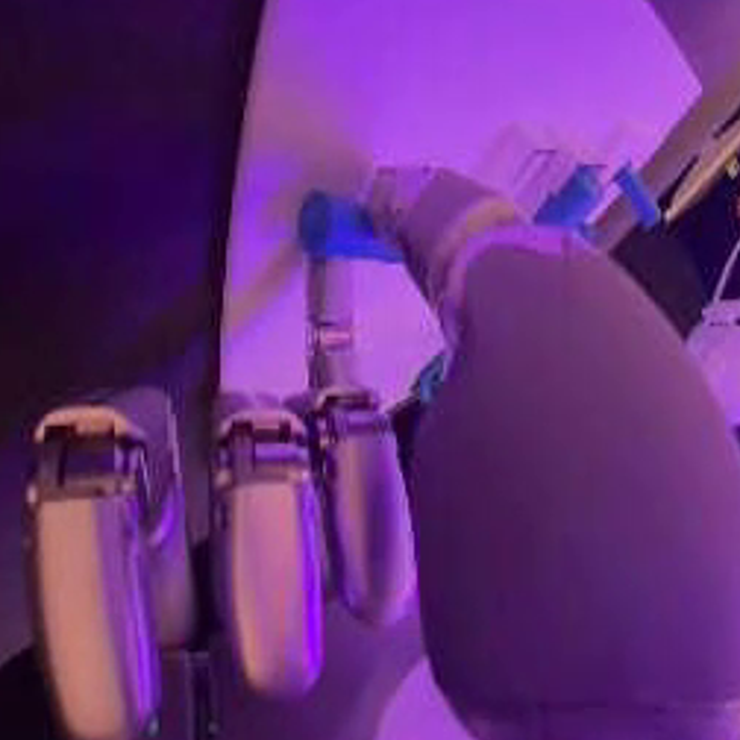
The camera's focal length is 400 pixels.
Does the spot at pixel [535, 198] lie farther from the camera than the spot at pixel [236, 327]? Reply YES or NO.
YES.
Okay, the spot at pixel [207, 63] versus the spot at pixel [471, 101]: which one's closer to the camera?
The spot at pixel [207, 63].
What's the camera's distance to the spot at pixel [277, 312] in mm?
Around 151 mm.
